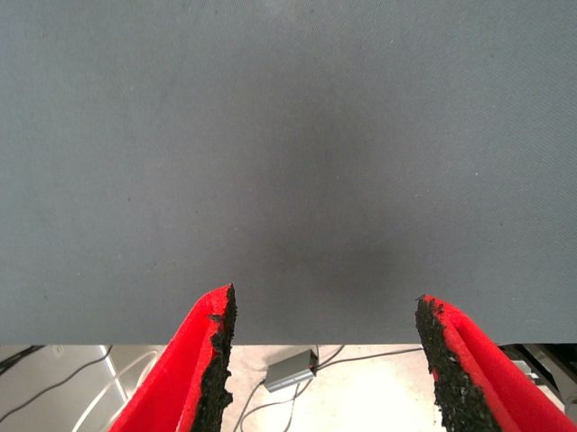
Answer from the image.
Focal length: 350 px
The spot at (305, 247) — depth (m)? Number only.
0.200

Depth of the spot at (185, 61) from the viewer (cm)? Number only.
16.9

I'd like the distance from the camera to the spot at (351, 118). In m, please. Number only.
0.170

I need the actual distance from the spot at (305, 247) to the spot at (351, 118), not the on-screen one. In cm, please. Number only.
7.5

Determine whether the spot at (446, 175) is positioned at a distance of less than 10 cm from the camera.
No.

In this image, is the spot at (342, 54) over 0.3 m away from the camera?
No.

